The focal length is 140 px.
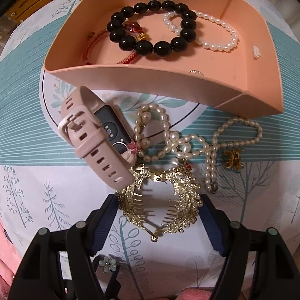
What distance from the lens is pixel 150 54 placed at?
0.330 ft

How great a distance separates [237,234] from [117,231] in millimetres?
106

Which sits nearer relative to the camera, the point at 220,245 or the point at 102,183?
the point at 220,245

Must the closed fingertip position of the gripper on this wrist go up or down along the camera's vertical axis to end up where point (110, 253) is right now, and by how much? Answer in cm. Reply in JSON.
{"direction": "down", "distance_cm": 6.7}

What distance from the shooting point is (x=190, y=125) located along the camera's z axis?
10.7cm

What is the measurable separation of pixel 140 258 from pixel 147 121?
5.41 inches

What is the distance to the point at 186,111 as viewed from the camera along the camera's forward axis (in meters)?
0.11

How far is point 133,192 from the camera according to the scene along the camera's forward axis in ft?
0.34

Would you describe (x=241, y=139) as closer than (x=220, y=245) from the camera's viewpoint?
No

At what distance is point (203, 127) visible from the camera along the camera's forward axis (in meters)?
0.11

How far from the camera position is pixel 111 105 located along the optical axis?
0.11 m

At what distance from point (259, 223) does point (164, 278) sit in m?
0.13

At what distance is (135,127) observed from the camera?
107mm

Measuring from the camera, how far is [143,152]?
4.31 inches

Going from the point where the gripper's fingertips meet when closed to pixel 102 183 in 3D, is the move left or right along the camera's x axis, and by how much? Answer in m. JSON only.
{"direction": "left", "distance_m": 0.049}

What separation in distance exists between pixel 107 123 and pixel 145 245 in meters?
0.12

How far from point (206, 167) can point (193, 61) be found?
0.09 m

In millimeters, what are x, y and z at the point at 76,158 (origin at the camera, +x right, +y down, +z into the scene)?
(-65, 7, 114)

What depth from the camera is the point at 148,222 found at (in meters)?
0.11

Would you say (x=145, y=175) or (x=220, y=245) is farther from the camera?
(x=145, y=175)

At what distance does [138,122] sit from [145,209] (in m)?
0.07

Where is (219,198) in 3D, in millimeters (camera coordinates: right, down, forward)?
(62, 43, 110)

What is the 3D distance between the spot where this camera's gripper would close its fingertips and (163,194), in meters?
0.02

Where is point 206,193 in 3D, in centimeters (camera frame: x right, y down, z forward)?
(4.8, 3.7, 11.0)

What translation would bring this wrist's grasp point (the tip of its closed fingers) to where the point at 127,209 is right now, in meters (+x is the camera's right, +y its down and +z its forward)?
(-0.027, 0.004, -0.018)
